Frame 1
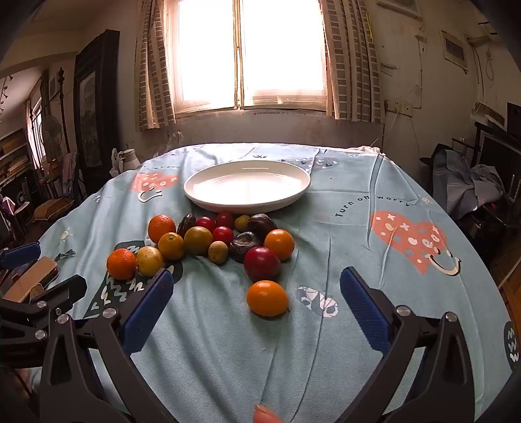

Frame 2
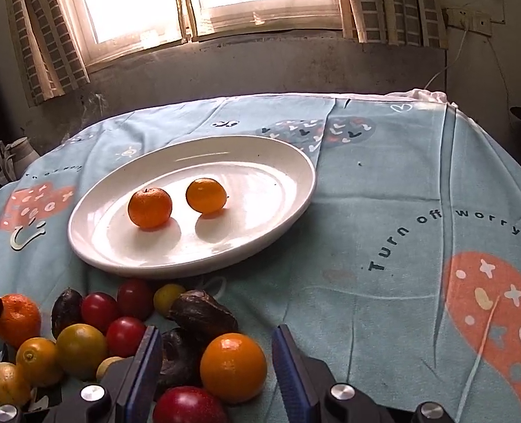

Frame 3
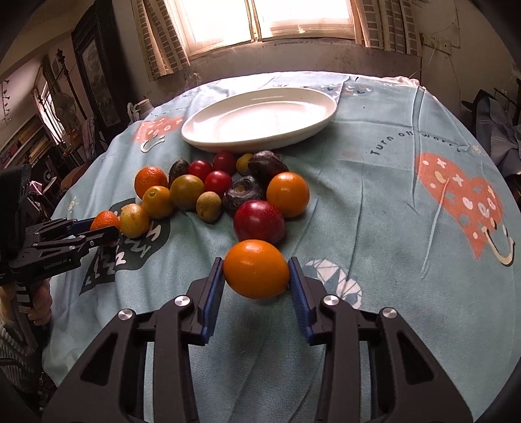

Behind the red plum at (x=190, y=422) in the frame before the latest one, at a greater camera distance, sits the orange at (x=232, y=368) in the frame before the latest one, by 2.7 centimeters.
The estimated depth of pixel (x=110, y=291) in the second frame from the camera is 23.6 centimeters.
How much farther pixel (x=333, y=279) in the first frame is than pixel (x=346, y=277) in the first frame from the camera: 10.4 centimeters.
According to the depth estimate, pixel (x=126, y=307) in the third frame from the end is 6.6 centimeters from the camera.
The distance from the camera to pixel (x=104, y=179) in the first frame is 135.0 centimeters.
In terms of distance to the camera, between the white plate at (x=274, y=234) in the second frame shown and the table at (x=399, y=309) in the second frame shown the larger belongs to the white plate.
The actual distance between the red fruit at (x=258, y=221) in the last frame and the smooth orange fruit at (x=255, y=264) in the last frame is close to 4.2 centimeters.
